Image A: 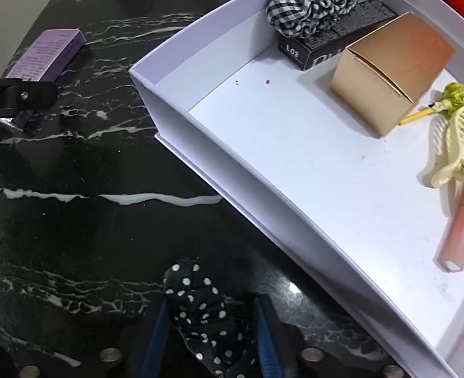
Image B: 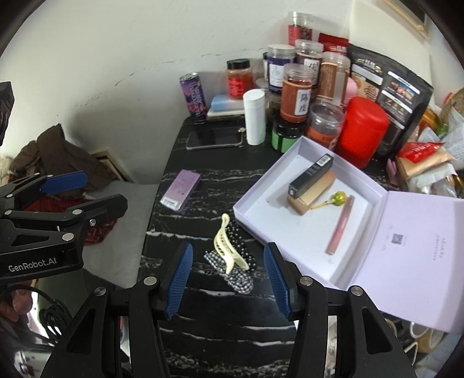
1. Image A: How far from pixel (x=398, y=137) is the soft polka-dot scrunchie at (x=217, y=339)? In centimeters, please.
15.0
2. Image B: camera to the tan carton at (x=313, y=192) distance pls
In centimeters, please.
28.6
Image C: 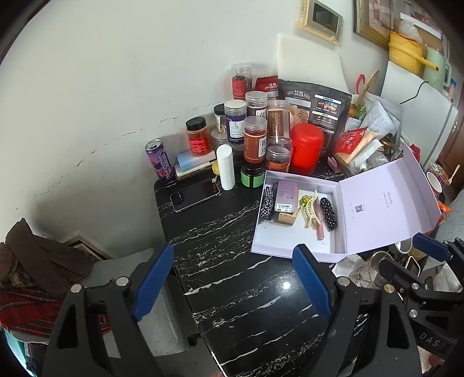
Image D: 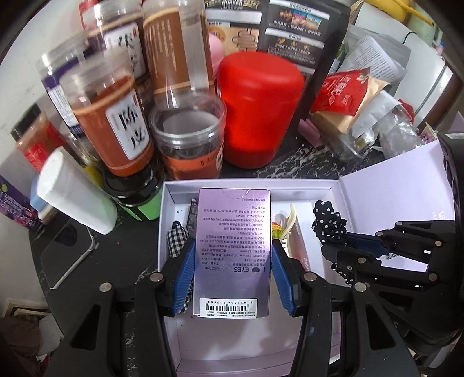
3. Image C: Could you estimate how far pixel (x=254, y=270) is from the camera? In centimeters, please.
37.8
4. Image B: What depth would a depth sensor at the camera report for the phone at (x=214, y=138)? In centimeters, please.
43.8
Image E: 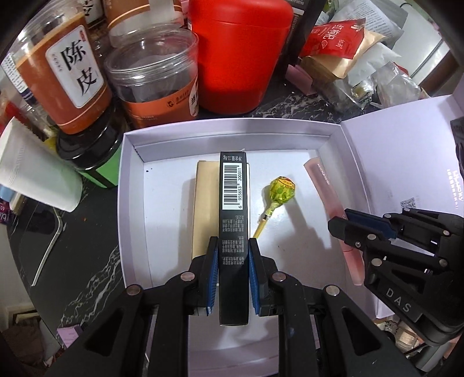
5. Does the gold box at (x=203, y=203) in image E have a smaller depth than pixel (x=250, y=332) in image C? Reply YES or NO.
YES
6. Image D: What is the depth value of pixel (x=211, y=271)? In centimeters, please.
10.2
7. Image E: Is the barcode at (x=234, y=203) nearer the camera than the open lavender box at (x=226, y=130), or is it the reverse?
barcode
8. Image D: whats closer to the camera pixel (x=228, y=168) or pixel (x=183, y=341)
pixel (x=183, y=341)
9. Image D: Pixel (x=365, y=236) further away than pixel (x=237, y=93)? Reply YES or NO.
NO
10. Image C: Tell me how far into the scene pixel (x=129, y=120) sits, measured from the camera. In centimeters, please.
40.6
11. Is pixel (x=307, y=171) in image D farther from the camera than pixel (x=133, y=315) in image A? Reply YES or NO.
YES
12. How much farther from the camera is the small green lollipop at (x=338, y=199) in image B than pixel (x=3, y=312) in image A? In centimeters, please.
17.5
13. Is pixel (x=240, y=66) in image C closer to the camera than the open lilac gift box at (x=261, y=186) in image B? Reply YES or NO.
NO
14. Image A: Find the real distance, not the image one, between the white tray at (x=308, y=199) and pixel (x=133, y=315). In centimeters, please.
10.4
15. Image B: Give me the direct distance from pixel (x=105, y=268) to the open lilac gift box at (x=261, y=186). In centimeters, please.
70.5
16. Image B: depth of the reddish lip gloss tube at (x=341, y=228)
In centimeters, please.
27.1
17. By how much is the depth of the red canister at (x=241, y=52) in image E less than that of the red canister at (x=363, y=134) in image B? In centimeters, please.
14.5
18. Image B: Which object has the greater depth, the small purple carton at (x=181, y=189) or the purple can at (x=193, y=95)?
purple can
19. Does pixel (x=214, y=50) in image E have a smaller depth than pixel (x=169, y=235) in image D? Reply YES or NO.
YES
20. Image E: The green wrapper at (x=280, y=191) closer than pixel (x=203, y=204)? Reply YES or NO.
NO
